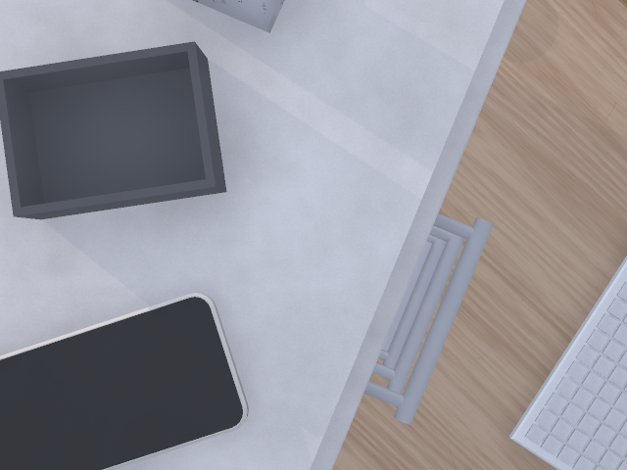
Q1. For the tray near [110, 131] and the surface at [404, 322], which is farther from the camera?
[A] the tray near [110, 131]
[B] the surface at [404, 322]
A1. B

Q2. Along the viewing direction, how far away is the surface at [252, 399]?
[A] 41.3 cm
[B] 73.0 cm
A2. A

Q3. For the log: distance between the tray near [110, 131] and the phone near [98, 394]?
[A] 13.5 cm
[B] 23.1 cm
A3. A

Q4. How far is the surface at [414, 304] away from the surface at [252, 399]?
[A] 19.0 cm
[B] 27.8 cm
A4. B

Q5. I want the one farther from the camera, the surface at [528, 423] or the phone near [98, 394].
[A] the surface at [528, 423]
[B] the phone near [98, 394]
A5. A

